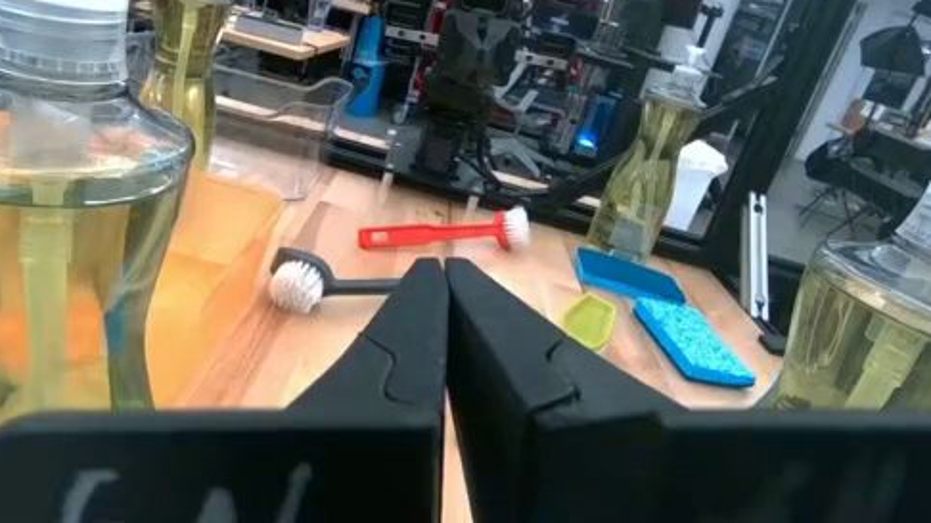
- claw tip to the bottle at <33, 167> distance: 85 millimeters.
